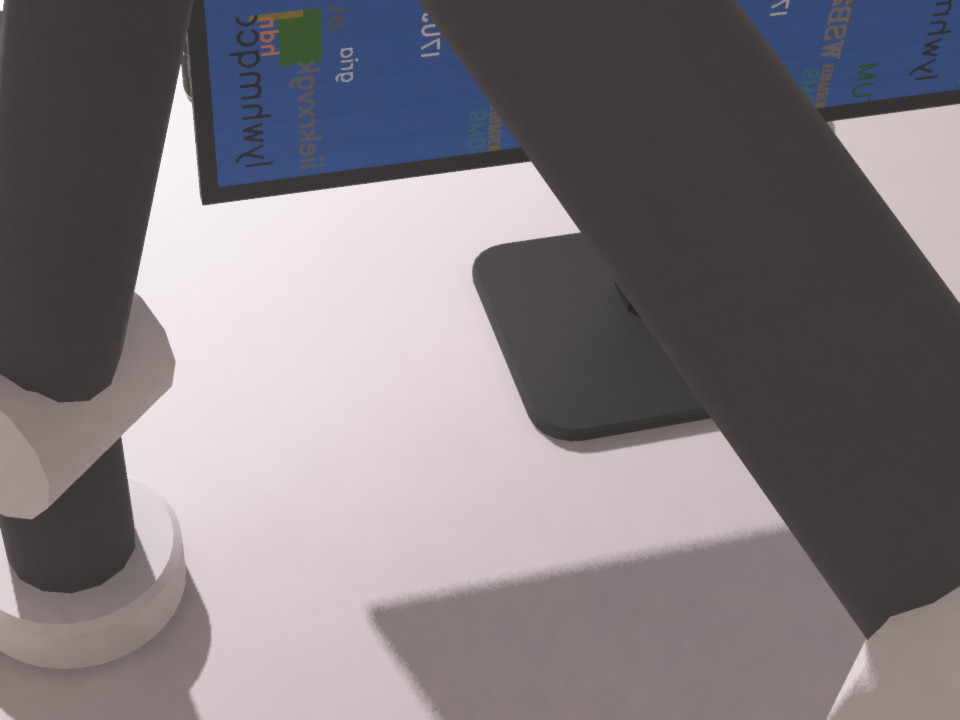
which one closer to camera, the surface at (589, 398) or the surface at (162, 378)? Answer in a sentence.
Between the surface at (589, 398) and the surface at (162, 378), the one more in the foreground is the surface at (162, 378).

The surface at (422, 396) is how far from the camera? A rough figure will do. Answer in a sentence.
The distance between the lens and the surface at (422, 396) is 0.98 meters.

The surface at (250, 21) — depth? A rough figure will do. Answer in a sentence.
The depth of the surface at (250, 21) is 0.81 meters.

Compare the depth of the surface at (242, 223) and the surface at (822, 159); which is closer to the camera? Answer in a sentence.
Of the surface at (242, 223) and the surface at (822, 159), the lower depth value goes to the surface at (822, 159).

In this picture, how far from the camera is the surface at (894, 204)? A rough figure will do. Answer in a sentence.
Relative to the camera, the surface at (894, 204) sits at a depth of 1.13 meters.

